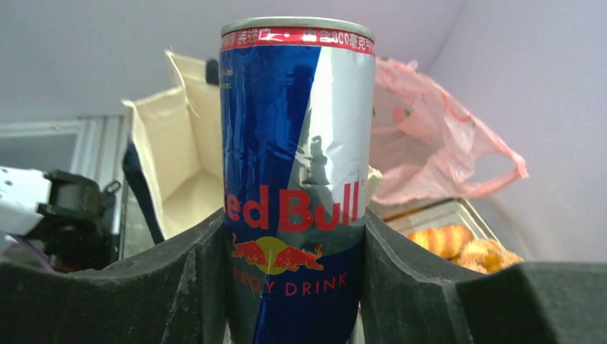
Input: distance from the Red Bull can @ (297, 129) to the spot at pixel (130, 231)? [centimeters]
Output: 53.2 centimeters
Input: Which is closer: the Red Bull can @ (297, 129), the spot at pixel (45, 122)?
Output: The Red Bull can @ (297, 129)
Input: What's the z-distance of the spot at pixel (150, 170) from the camera? [centimeters]
Output: 32.5 centimeters
Input: What's the camera's distance to the spot at pixel (130, 231)? [centimeters]
Output: 51.6 centimeters
Input: Tell which is farther away: the spot at pixel (326, 299) or the spot at pixel (211, 165).
Output: The spot at pixel (211, 165)
Input: Find the distance between the spot at pixel (365, 304) and the camera. [centimeters]
Output: 11.3 centimeters
Input: What is the distance between the camera and the spot at pixel (503, 193)? [centimeters]
Output: 64.3 centimeters
